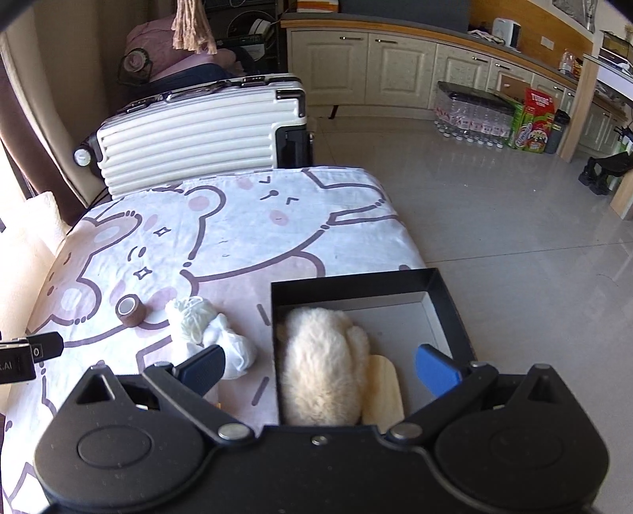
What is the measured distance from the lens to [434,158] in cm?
107.4

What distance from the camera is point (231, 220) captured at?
0.50m

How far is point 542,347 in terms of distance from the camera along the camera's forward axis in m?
0.52

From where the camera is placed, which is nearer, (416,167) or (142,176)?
(142,176)

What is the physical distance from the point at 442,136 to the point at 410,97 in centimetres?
27.0

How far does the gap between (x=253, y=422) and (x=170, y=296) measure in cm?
22.4

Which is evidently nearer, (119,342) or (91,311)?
(119,342)

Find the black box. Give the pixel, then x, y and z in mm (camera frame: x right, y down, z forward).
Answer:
(356,283), at (39, 11, 342)

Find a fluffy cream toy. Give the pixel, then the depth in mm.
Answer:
[323,372], 247 mm

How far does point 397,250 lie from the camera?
1.502 feet

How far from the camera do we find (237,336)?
30.4cm

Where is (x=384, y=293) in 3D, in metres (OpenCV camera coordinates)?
(0.077, 0.025, 0.364)

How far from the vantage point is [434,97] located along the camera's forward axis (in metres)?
1.27

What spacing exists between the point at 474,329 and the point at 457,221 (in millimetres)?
373

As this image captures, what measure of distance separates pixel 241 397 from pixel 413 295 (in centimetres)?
25.0

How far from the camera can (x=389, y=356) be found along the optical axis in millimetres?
336

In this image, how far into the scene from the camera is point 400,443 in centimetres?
5.2

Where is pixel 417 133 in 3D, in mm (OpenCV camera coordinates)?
(456, -678, 1251)

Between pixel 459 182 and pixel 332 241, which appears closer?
pixel 332 241
